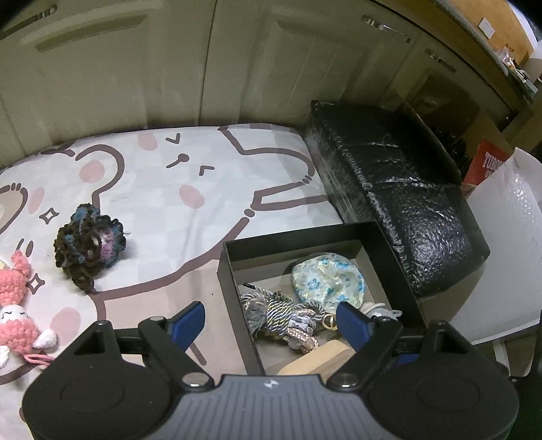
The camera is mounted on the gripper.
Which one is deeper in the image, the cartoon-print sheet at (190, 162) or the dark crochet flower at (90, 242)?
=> The cartoon-print sheet is farther.
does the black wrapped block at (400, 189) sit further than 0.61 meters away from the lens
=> no
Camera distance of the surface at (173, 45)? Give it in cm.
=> Roughly 24.6 centimeters.
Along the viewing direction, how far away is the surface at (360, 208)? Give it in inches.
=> 12.9 inches.
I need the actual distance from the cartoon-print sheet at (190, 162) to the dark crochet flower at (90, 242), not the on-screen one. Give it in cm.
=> Roughly 19.4 centimeters in a straight line.
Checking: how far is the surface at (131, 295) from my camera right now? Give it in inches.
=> Approximately 9.7 inches.
